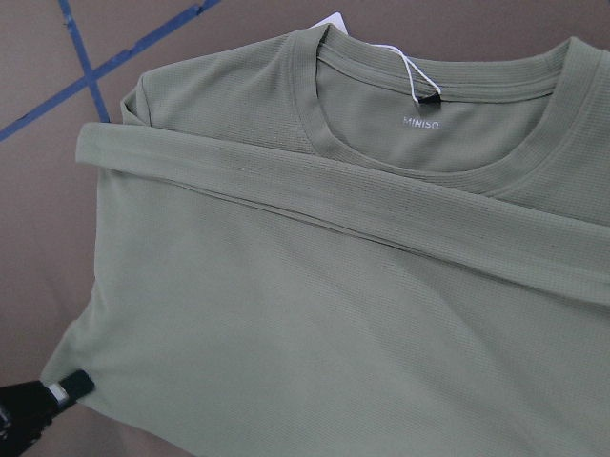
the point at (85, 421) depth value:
43.2 centimeters
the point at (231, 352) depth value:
37.1 centimeters
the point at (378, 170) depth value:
32.1 centimeters
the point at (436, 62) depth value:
30.3 centimeters
